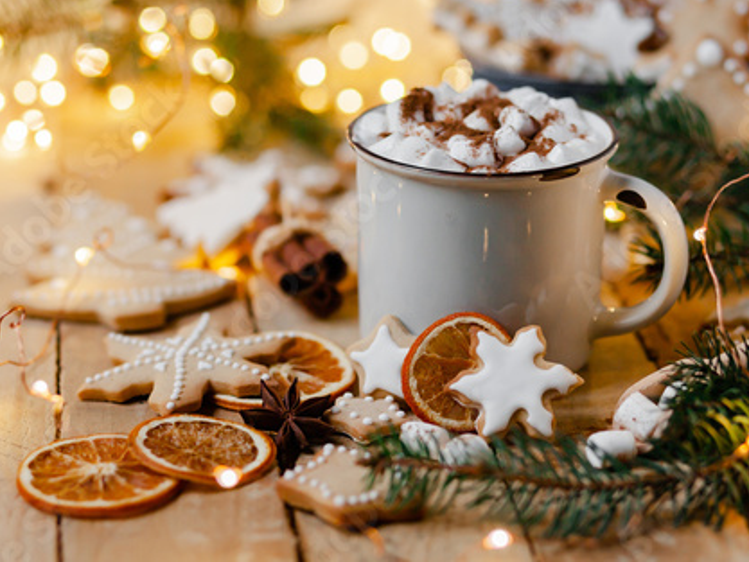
The dried orange slice located at (92, 478) appears at a camera distance of 46.9 cm.
In the real scene, the dried orange slice located at (92, 478) and the star anise located at (290, 422) are separated by 6.6 cm, point to point.
Relative to the camera, the star-shaped gingerbread cookie located at (124, 295) is deeper than the star anise located at (290, 422) by 8.8 cm.
